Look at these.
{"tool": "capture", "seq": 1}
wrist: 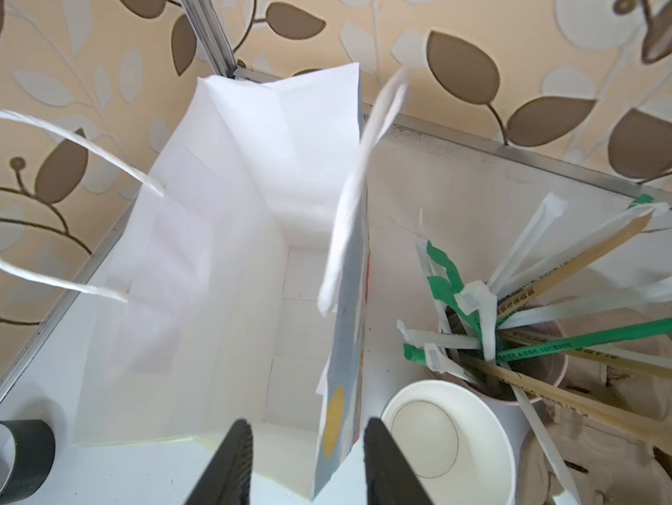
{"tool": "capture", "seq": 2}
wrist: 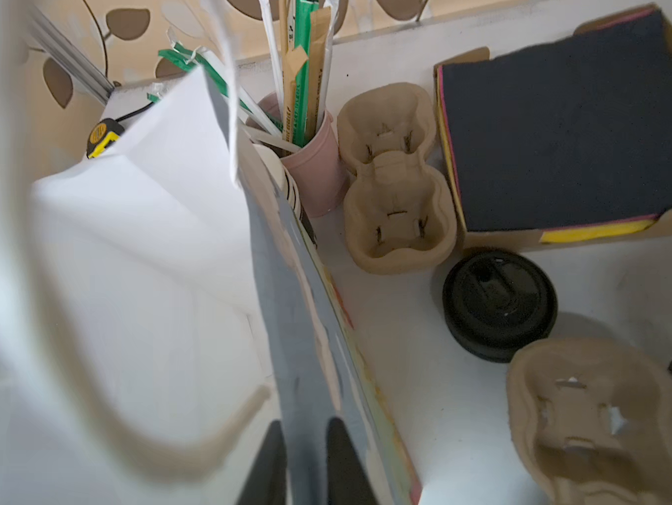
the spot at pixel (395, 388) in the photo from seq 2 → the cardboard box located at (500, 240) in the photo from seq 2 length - 6.4 in
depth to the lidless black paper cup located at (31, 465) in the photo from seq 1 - 13.9 in
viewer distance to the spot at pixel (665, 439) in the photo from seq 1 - 6.9 in
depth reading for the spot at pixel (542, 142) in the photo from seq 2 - 13.4 in
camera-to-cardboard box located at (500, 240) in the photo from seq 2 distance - 13.0 in
